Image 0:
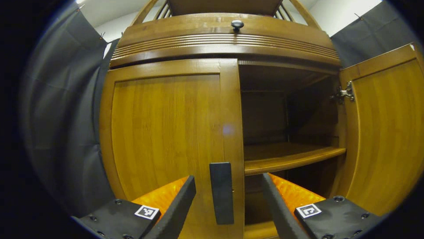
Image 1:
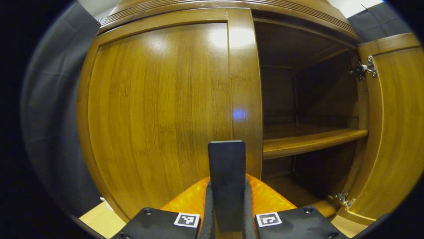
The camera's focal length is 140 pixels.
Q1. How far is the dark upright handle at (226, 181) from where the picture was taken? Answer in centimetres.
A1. 10.9

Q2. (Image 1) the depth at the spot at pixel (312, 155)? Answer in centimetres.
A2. 38.2

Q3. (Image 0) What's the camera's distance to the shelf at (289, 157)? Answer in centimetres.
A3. 27.0

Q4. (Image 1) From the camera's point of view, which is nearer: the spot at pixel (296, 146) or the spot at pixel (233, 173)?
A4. spot at pixel (233, 173)

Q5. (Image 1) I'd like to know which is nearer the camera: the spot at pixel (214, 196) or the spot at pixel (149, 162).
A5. spot at pixel (214, 196)

